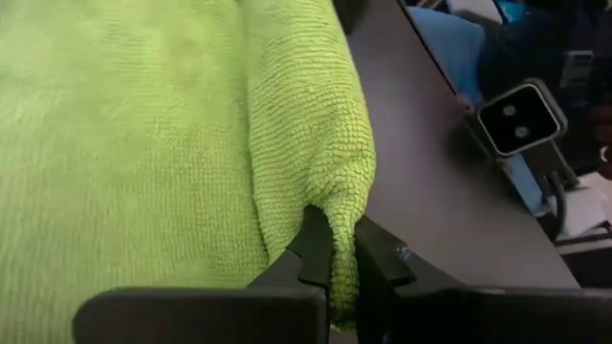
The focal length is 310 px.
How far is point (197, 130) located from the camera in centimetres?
13.4

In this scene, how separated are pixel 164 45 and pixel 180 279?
104 millimetres

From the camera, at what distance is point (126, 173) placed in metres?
0.12

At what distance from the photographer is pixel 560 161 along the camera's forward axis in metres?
0.23

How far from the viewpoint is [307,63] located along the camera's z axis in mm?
118

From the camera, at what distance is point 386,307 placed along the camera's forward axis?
0.06 meters

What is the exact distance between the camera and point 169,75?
0.14 m

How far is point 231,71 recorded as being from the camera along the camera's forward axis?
15.1cm

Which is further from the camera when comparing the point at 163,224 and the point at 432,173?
the point at 432,173

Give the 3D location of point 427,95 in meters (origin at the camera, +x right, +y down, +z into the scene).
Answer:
(0.090, -0.060, 0.234)

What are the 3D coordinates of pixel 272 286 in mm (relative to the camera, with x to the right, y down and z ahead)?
(-7, 21, 58)

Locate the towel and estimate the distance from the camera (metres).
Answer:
(191, 143), 0.131 metres

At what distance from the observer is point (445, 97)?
0.24m

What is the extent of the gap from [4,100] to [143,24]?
2.50 inches

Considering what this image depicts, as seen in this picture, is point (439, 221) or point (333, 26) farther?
point (439, 221)

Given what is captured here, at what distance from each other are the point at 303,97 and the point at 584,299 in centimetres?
9.7

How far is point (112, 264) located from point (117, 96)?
6.6 cm

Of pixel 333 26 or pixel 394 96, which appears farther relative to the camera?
pixel 394 96
